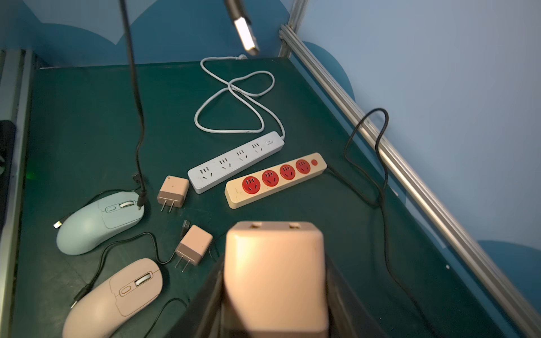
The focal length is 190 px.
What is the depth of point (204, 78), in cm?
59.0
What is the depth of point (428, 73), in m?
0.421
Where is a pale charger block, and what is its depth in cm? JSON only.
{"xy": [275, 300], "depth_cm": 7.1}
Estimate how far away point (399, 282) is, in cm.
40.2
